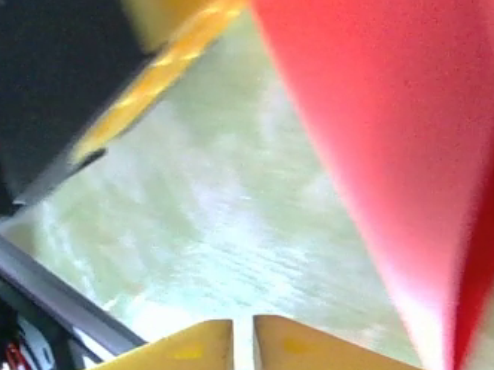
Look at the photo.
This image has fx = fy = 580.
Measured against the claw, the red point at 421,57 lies right.
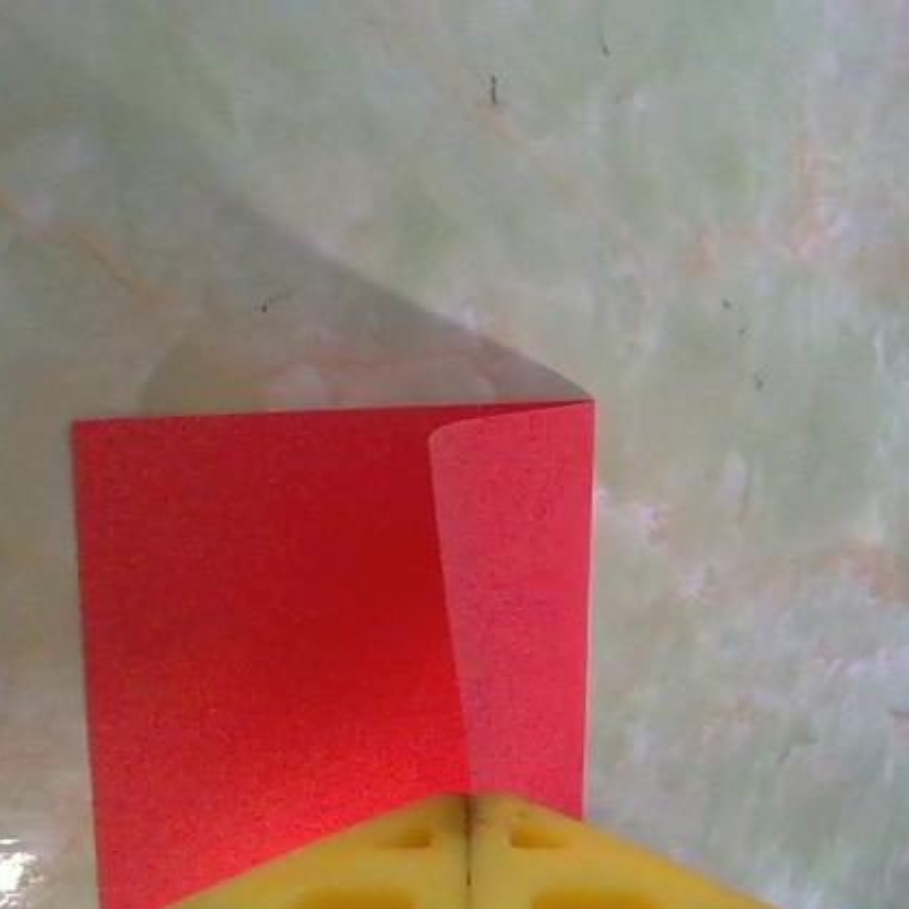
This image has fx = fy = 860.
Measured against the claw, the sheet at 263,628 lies left.
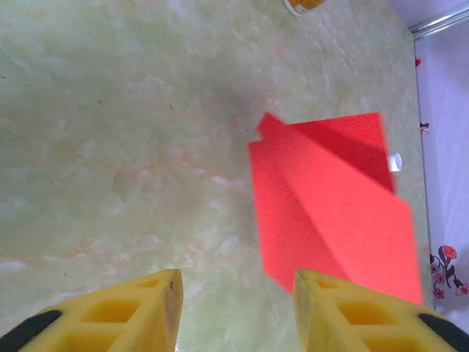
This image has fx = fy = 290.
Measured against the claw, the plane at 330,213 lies right.
